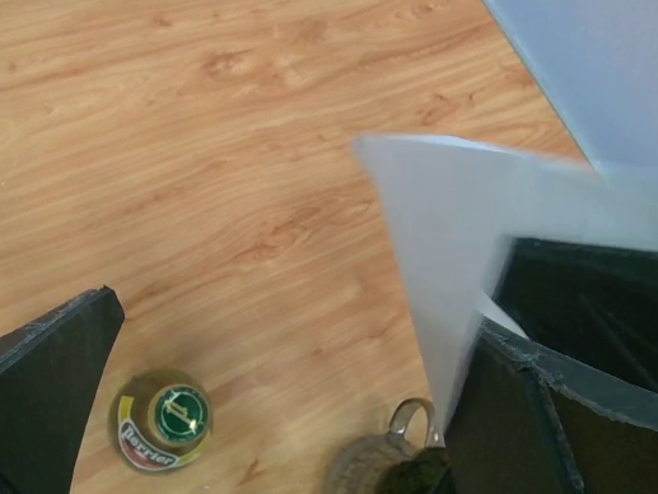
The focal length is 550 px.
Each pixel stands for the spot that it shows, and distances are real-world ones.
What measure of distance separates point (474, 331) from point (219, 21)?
523 mm

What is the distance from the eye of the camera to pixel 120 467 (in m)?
0.395

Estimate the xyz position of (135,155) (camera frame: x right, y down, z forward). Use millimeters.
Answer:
(-173, -81, 475)

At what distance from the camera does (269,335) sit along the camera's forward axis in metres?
0.469

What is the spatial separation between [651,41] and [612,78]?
0.190 feet

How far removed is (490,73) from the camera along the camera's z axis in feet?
2.186

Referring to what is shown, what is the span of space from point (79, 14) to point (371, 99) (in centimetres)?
30.4

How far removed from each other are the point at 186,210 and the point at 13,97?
7.14 inches

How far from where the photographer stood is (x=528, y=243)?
0.159m

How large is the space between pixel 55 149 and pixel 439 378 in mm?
423

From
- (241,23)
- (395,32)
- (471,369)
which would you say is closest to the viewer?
(471,369)

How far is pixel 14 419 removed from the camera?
8.8 cm

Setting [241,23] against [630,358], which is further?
[241,23]

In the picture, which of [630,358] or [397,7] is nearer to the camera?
[630,358]

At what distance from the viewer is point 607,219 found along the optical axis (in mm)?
148

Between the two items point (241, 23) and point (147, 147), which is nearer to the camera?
point (147, 147)

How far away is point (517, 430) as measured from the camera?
9.8 centimetres

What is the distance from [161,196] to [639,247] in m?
0.398

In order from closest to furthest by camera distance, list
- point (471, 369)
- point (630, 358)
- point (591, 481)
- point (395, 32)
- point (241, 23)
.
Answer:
point (591, 481), point (471, 369), point (630, 358), point (241, 23), point (395, 32)

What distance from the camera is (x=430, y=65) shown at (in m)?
0.637

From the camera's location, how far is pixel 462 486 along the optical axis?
0.408 feet

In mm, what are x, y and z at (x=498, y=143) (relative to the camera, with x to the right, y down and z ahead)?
(186, -116, 635)

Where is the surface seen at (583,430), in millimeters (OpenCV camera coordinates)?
(34, 25, 79)
